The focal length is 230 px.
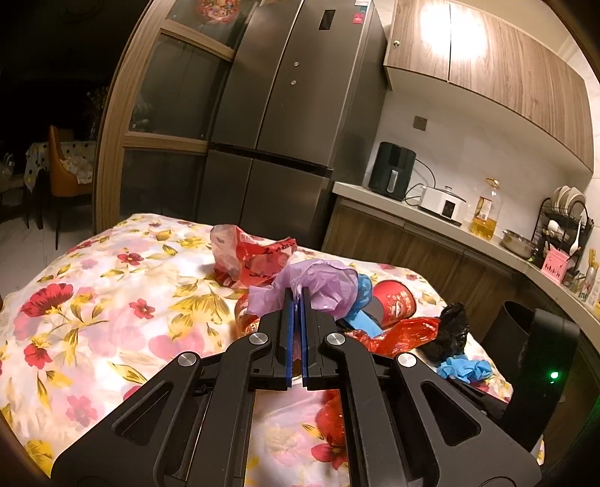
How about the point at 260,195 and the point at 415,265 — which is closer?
the point at 415,265

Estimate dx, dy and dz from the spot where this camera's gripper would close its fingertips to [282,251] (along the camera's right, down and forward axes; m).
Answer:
(-0.023, -0.014, 0.228)

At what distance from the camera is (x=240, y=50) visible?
3.040 ft

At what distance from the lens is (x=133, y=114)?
726 millimetres

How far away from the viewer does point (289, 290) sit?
4.63 inches

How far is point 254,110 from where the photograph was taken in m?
0.95

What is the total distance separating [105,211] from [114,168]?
199 mm

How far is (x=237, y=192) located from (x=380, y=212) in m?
0.66

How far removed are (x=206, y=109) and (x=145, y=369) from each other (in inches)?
53.60

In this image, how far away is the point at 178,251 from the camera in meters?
0.35

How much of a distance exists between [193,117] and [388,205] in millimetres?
1121

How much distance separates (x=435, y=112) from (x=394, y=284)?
141.5 centimetres

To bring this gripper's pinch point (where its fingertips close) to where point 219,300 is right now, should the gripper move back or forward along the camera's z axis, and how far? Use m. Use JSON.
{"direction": "forward", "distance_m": 0.132}

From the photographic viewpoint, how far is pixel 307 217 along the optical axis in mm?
925

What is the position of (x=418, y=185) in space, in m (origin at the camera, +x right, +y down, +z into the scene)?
(0.700, -0.304, 1.168)

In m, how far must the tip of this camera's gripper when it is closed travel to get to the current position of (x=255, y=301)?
0.03

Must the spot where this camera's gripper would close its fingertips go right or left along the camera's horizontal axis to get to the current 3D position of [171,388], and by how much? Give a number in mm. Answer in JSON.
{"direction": "left", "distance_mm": 41}

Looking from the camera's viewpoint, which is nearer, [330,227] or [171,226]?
[171,226]

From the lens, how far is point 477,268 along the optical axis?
741mm

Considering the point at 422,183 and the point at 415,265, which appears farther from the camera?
the point at 422,183

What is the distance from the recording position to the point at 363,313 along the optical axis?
9.91 inches

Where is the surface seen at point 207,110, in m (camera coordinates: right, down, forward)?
(-0.525, -0.752, 1.118)

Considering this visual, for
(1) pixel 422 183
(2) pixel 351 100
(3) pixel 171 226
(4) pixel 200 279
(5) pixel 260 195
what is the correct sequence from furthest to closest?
(1) pixel 422 183
(5) pixel 260 195
(2) pixel 351 100
(3) pixel 171 226
(4) pixel 200 279

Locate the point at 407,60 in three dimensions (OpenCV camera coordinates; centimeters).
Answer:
(59.5, -96.5, 84.8)

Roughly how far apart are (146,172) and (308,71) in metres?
0.90

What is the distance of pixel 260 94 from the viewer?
3.008ft

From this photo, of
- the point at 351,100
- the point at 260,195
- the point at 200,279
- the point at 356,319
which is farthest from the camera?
the point at 260,195
